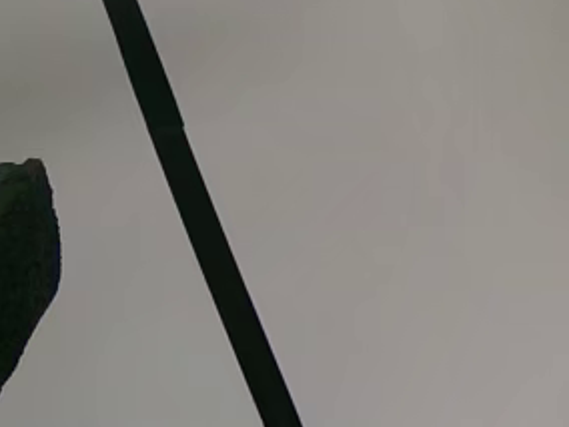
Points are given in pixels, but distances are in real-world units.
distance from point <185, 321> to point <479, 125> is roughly 20.0 cm
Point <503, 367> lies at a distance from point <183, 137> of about 21.8 cm.
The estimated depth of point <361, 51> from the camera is 46.7 cm.
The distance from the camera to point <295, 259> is 43.7 cm.
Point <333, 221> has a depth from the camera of 44.2 cm.
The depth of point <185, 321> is 42.8 cm.
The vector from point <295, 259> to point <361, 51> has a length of 13.2 cm.
